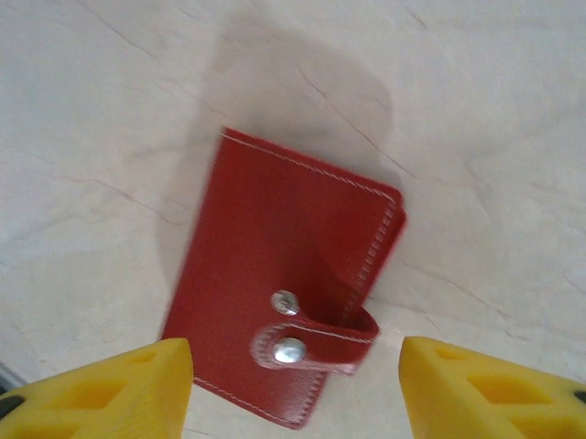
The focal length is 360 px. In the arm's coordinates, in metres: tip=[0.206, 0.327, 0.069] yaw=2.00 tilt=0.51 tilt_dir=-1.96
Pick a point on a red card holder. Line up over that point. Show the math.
Red card holder: at (296, 235)
Where the gripper would land: (332, 309)
Offset right in the image ≈ -0.013 m
Offset up in the image ≈ 0.027 m
Image right, in the arm's axes = (cos(yaw), sin(yaw)) = (cos(2.00), sin(2.00)) = (-0.416, 0.909)
Image up, in the arm's axes = (-sin(yaw), cos(yaw)) = (-0.909, -0.416)
Move = offset right * image right + offset up * image up = -0.013 * (-0.416, 0.909) + 0.027 * (-0.909, -0.416) = (-0.019, -0.023) m
New position = tip + move = (0.206, 0.327) + (-0.019, -0.023) = (0.187, 0.304) m
Length of the move = sqrt((-0.019)^2 + (-0.023)^2) = 0.030 m
Already lined up (within 0.02 m)? 0.030 >= 0.02, so no
